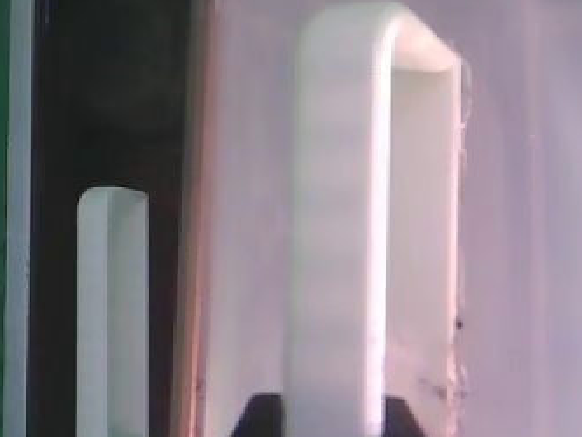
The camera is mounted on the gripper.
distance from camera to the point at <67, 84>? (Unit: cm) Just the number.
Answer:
35.3
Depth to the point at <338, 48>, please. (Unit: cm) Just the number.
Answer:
10.3
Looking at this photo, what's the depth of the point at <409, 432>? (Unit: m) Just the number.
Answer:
0.102
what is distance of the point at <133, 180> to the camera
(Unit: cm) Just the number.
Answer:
33.8
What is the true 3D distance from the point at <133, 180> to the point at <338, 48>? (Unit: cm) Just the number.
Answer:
24.5
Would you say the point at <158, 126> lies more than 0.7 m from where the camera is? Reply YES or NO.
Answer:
NO.
